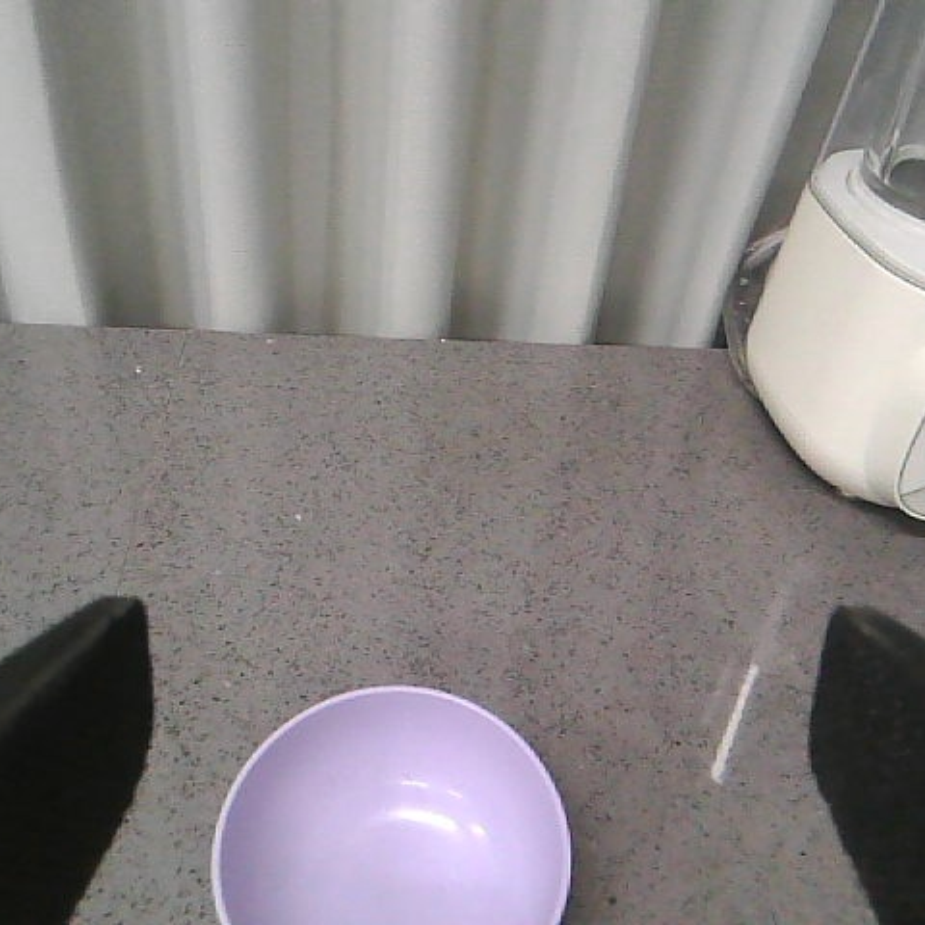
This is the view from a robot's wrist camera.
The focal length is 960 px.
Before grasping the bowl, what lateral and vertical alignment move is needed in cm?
3.8 to the left / 22.7 down
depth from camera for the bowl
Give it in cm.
41.4
